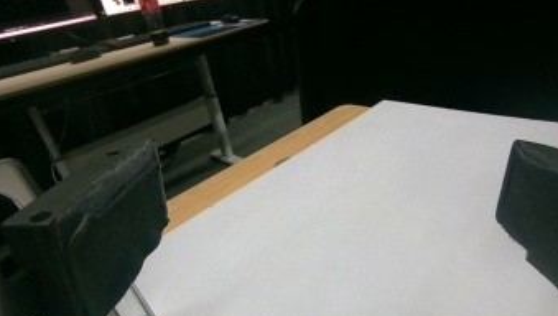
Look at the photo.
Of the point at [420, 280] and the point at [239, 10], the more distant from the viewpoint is the point at [239, 10].
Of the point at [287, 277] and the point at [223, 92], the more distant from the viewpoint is the point at [223, 92].
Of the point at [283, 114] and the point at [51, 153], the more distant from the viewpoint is the point at [283, 114].
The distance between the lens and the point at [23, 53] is 4.8ft.
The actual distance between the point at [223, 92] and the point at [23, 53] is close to 3.7ft.
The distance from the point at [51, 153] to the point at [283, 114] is 4.6ft.
